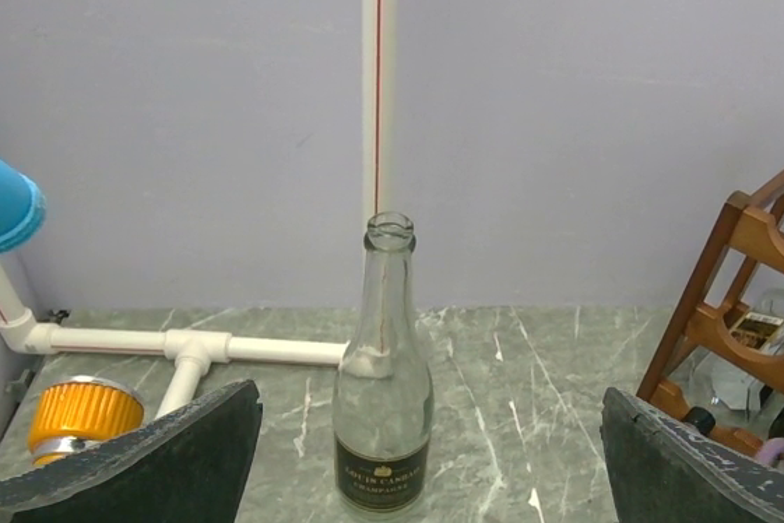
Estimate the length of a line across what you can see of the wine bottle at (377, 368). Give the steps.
Physical span ≈ 6.6 cm
Edges: (338, 368), (428, 368)
Apparent span = 428 - 338 = 90 px
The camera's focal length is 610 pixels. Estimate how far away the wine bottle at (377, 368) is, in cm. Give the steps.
Distance = focal length × physical span / apparent span = 610 × 6.6 / 90 = 44.7 cm
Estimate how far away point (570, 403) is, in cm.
68.2
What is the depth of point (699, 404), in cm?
66.3
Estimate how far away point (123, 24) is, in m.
0.53
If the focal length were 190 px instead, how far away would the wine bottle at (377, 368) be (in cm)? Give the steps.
Distance = focal length × physical span / apparent span = 190 × 6.6 / 90 = 13.9 cm
